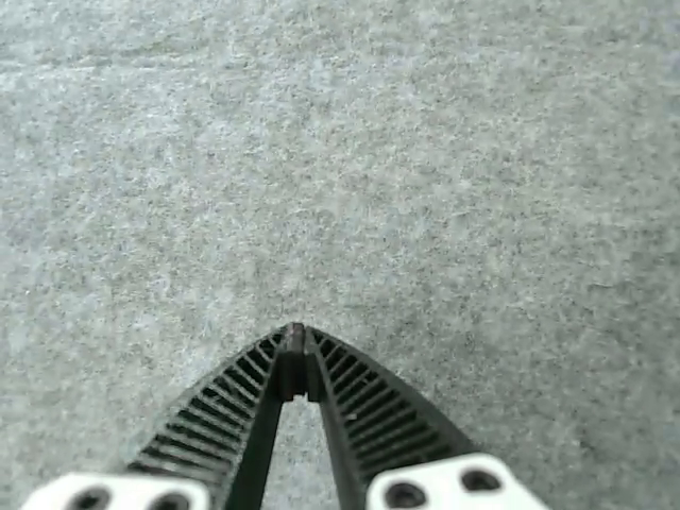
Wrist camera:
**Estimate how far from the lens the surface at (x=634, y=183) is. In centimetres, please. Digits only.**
14.1

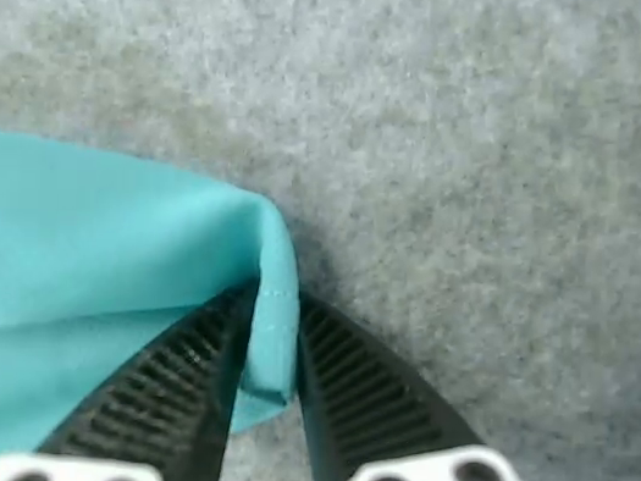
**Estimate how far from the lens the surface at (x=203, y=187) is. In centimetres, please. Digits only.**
11.4

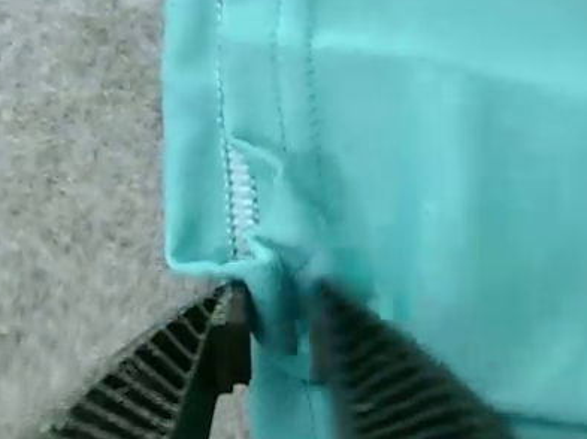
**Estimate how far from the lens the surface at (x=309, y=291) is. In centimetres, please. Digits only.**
13.0

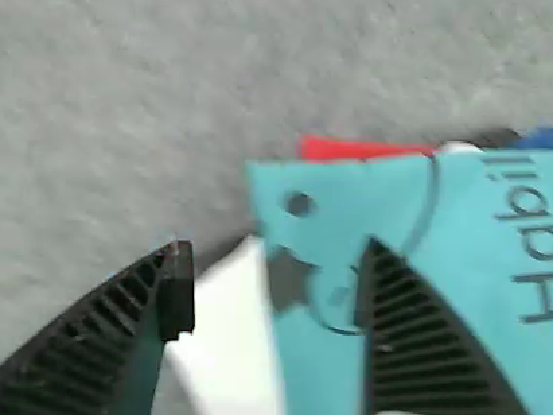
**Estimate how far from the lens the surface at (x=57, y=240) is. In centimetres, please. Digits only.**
24.9

